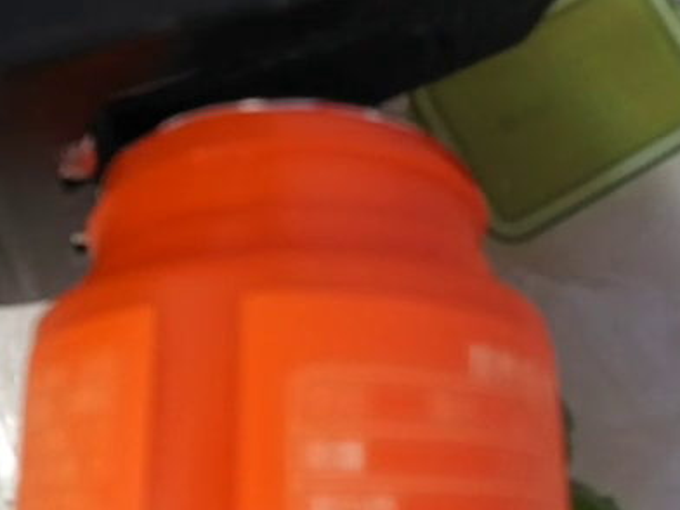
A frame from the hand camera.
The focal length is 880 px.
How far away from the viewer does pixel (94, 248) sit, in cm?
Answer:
Approximately 8.1 centimetres.
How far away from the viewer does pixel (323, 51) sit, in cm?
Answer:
Approximately 10.2 centimetres.
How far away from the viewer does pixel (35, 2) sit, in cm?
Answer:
Approximately 6.2 centimetres.
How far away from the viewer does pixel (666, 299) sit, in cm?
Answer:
Approximately 13.6 centimetres.
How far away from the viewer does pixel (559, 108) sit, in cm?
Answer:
Approximately 12.0 centimetres.
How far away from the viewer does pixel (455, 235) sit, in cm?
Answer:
Approximately 8.0 centimetres.
